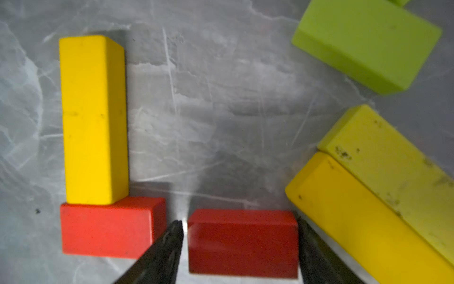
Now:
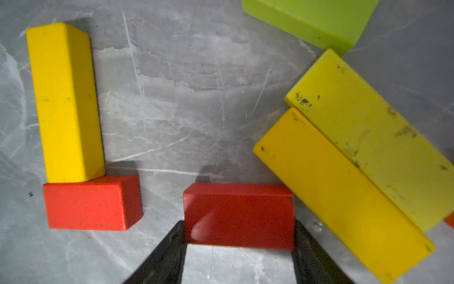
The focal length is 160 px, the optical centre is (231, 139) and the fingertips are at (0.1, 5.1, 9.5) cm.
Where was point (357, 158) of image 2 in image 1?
[399, 208]
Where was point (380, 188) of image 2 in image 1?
[422, 236]
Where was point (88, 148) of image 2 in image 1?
[116, 168]
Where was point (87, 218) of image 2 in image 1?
[109, 244]
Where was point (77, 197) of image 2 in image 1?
[100, 220]
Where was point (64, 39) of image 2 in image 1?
[102, 54]
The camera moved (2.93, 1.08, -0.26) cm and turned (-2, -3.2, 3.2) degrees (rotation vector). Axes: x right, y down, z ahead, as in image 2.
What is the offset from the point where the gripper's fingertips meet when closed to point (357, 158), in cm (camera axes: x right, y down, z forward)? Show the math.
Same point in image 1: (399, 208)
Lens distortion: small
Corrected for the turn = (399, 208) rotated by (2, 3.2, -3.2) degrees = (420, 195)
Parallax in x = 420 − 357 = 63 px
Pixels from centre = 420 − 231 = 189 px
Depth = (focal length × move right − pixels from centre × move ahead) ÷ parallax = (160 × 2.93 − 189 × (-0.26)) ÷ 63 = (468.8 − (-49.14)) ÷ 63 = 517.94 ÷ 63 = 8.2 cm
Right of the camera = (x − centre x) × depth ÷ focal length = (357 − 231) × 8.2 ÷ 160 = 6.5 cm
Down from the camera = (y − centre y) × depth ÷ focal length = (158 − 139) × 8.2 ÷ 160 = 1.0 cm
Offset = (right, down, depth) − fingertips = (6.5, 1.0, 8.2) − (0.1, 5.1, 9.5) = (6.4, -4.1, -1.3) cm
Would the fingertips close on that exact spot? no
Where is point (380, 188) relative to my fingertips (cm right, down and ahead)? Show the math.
Same point in image 1: (422, 236)
Lens distortion: small
Corrected for the turn = (422, 236) rotated by (2, 3.2, -3.2) degrees = (446, 224)
Parallax in x = 446 − 380 = 66 px
Pixels from centre = 446 − 231 = 215 px
Depth = (focal length × move right − pixels from centre × move ahead) ÷ parallax = (160 × 2.93 − 215 × (-0.26)) ÷ 66 = (468.8 − (-55.9)) ÷ 66 = 524.7 ÷ 66 = 8.0 cm
Right of the camera = (x − centre x) × depth ÷ focal length = (380 − 231) × 8.0 ÷ 160 = 7.5 cm
Down from the camera = (y − centre y) × depth ÷ focal length = (188 − 139) × 8.0 ÷ 160 = 2.5 cm
Offset = (right, down, depth) − fingertips = (7.5, 2.5, 8.0) − (0.1, 5.1, 9.5) = (7.4, -2.6, -1.5) cm
Would the fingertips close on that exact spot? no
